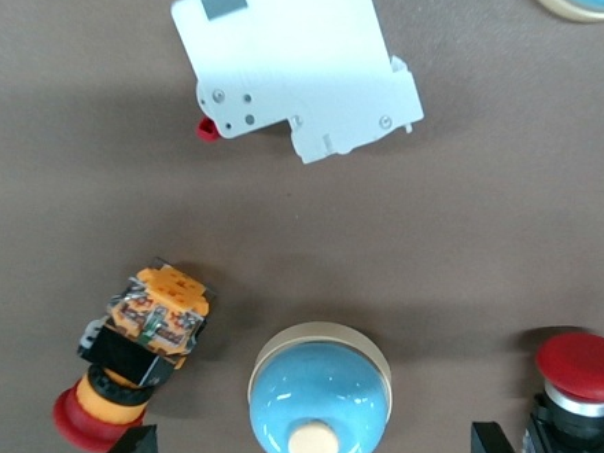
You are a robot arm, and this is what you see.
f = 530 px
If you traced a finger across the picture starting from its right side, would it hit the bell after the red push button at column 579, row 408?
[A] yes [B] no
-> [A] yes
If a gripper meant to grasp the leftmost of the bell or the red push button at column 579, row 408 in the image slipped onto the other one, which did it end up grasping?
[A] the bell [B] the red push button
-> [B] the red push button
